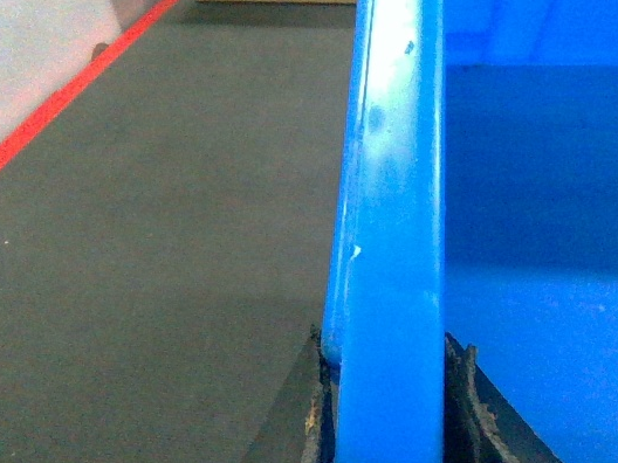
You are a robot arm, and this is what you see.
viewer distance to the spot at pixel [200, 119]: 0.688 metres.
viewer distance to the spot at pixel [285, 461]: 0.065 metres.
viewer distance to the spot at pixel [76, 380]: 0.390 metres.
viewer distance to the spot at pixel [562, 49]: 0.260 metres.
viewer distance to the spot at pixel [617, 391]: 0.201 metres.
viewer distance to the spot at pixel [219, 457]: 0.356 metres.
